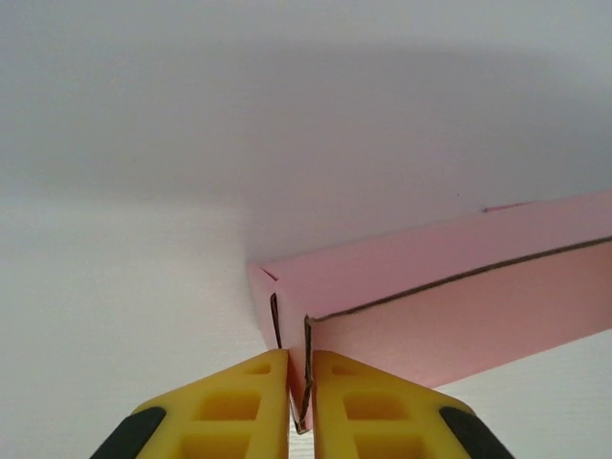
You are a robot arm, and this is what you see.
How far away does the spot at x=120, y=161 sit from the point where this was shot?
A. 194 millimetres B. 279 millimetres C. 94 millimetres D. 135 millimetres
A. 194 millimetres
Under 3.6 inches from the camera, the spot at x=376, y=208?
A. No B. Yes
A. No
